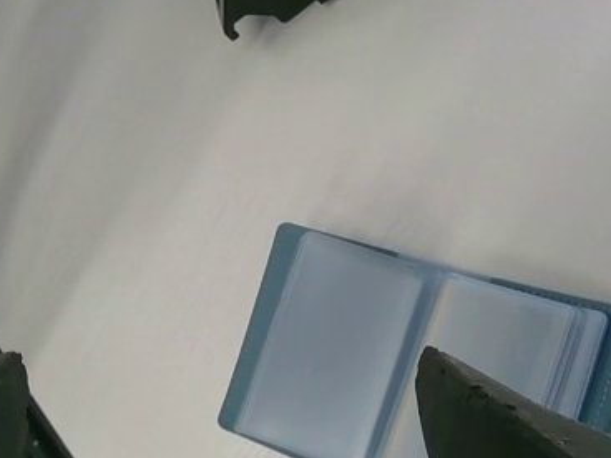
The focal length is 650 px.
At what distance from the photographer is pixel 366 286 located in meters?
0.290

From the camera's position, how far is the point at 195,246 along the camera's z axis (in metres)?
0.386

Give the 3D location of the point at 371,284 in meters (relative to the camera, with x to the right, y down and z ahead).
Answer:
(0.028, 0.025, 0.291)

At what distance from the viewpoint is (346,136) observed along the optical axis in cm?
35.0

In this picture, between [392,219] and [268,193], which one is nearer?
[392,219]

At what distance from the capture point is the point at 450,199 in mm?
308

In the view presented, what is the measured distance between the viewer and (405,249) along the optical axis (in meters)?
0.312

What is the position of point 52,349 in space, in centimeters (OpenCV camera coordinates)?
(-17.5, 8.3, 43.2)

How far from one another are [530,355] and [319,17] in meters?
0.228

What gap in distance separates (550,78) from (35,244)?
1.200 ft

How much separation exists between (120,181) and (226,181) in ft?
0.320

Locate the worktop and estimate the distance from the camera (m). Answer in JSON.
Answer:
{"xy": [507, 123], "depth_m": 0.304}

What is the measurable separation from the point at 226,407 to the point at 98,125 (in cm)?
26.4

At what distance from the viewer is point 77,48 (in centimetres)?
52.3

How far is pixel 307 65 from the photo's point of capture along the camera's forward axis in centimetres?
38.0

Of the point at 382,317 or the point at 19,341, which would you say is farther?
the point at 19,341

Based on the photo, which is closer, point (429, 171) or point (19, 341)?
point (429, 171)

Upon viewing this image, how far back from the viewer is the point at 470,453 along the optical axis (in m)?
0.118

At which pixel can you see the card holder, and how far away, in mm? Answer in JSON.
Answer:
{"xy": [334, 342], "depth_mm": 289}
